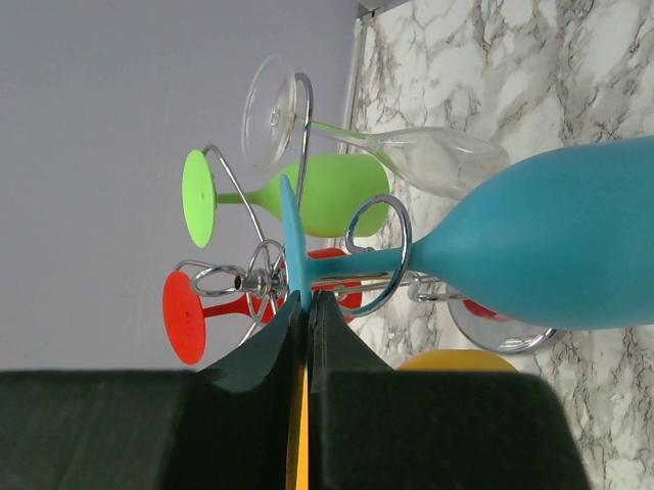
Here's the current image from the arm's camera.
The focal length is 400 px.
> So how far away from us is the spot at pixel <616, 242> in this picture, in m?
~0.132 m.
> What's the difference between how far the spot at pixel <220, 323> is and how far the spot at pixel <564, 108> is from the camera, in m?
~0.197 m.
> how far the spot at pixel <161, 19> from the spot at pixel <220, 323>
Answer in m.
~0.433 m.
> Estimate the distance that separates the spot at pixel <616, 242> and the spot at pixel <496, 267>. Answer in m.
~0.039 m.
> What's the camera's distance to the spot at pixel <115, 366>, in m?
~0.538 m.
